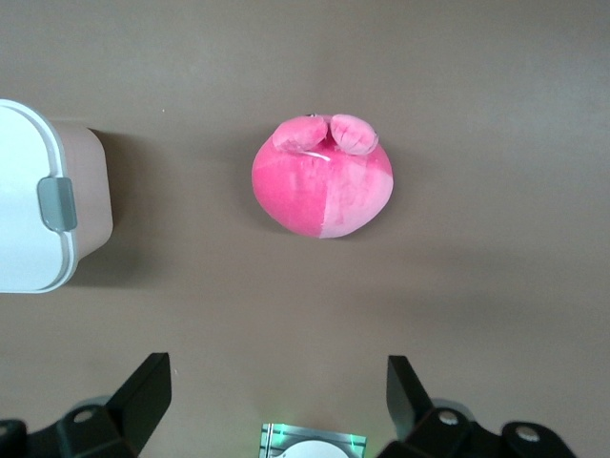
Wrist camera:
<question>Going to the toy after the lid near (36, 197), would the gripper head left or right?</question>
<answer>right</answer>
<question>Dragging the lid to the right in the image: toward the centre or away from the centre?</question>
<answer>toward the centre</answer>
